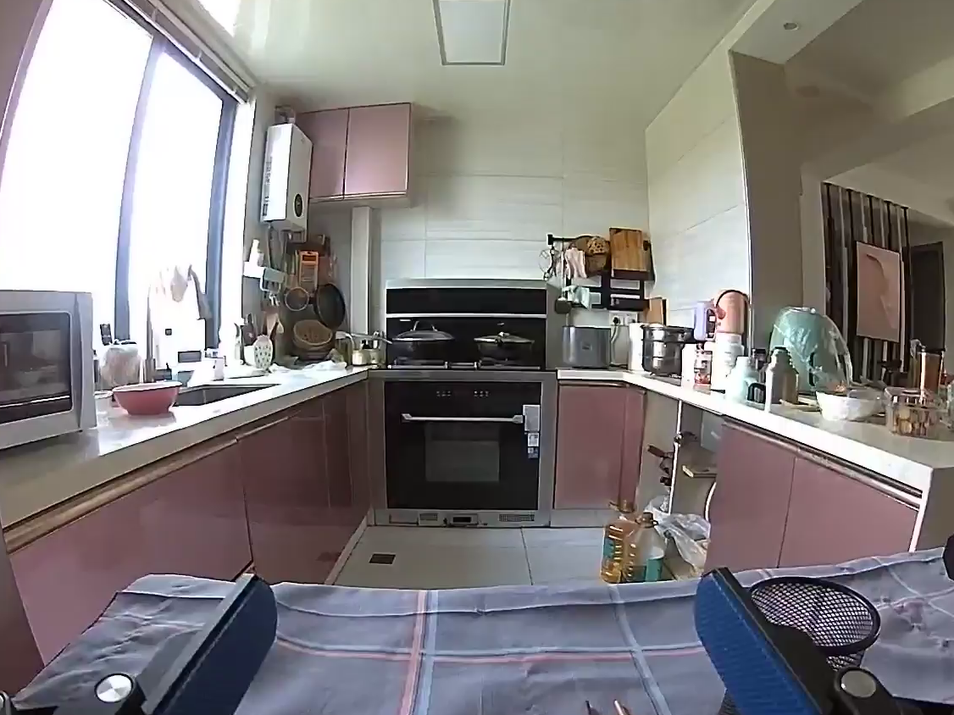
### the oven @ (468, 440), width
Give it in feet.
2.8 ft

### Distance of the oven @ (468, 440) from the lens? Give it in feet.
8.3 ft

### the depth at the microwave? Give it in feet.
2.1 ft

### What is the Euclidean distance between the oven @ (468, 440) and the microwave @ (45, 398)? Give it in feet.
6.6 ft

